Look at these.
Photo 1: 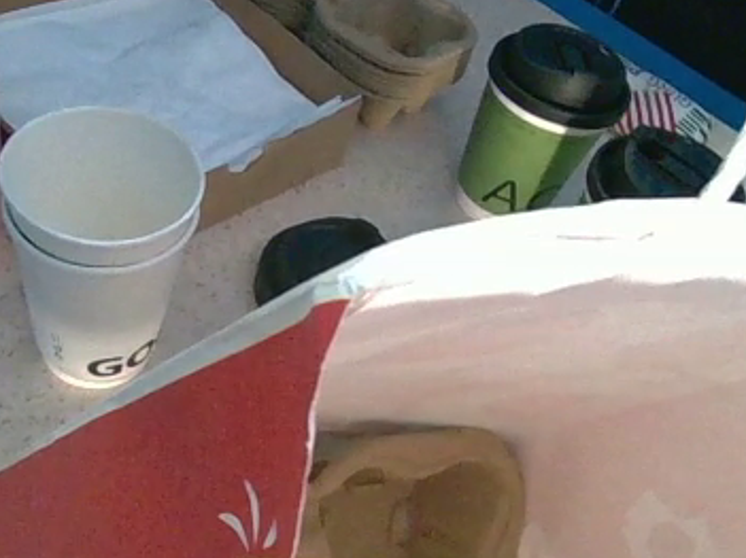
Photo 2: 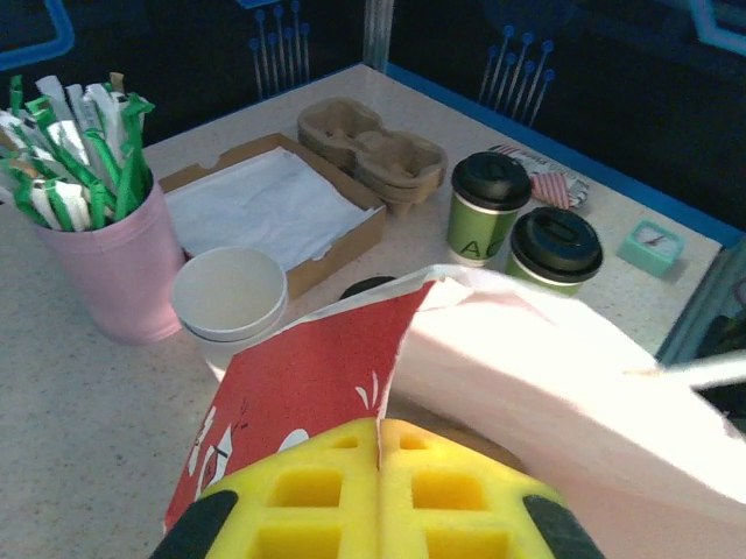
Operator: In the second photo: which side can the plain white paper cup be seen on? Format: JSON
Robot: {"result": "left"}
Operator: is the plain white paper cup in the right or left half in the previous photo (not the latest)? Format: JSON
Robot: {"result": "left"}
